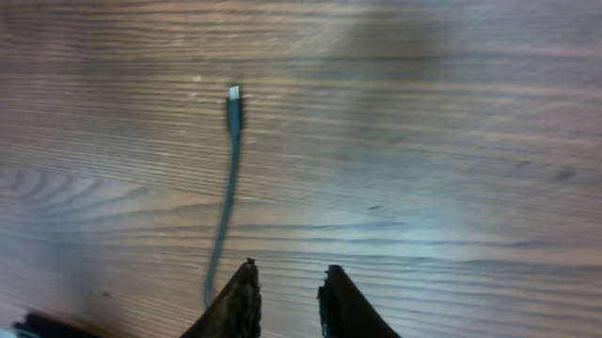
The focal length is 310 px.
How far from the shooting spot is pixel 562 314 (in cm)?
16.8

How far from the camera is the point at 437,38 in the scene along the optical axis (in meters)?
0.137

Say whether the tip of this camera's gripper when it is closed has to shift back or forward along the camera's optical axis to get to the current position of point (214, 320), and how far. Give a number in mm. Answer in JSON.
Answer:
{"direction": "back", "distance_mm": 35}

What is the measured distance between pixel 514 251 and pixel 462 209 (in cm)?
3.6

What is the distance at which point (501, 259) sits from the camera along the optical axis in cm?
16.7

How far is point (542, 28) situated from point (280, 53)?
116mm

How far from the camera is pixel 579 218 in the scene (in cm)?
14.7

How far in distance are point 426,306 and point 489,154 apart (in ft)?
0.346

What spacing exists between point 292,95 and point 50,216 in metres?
0.270

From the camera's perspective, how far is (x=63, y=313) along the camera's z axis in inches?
13.67

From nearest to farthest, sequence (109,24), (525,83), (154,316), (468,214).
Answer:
(525,83)
(468,214)
(109,24)
(154,316)

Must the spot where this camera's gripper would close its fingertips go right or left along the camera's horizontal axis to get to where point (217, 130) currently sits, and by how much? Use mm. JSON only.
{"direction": "left", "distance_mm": 50}

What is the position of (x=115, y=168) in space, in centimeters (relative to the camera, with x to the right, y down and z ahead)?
(-14.0, 0.1, 23.2)

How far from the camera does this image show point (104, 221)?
0.260 meters

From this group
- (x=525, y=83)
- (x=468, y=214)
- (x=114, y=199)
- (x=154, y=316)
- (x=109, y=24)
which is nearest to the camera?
(x=525, y=83)

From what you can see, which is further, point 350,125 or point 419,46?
point 350,125

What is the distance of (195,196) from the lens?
21.7cm

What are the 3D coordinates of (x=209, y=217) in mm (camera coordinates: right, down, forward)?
(-64, 36, 220)

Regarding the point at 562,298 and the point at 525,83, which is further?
the point at 562,298

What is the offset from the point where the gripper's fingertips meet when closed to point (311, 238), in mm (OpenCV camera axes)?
(9, 11, 105)

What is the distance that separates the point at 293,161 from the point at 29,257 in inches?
13.14

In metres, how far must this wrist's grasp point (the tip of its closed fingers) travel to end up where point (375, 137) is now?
0.094

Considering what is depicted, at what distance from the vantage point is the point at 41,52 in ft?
0.692

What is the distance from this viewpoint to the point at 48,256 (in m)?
0.311

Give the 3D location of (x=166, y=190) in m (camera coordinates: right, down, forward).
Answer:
(-0.096, 0.016, 0.223)

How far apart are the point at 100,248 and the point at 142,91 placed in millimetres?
168

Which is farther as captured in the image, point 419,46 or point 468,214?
point 468,214
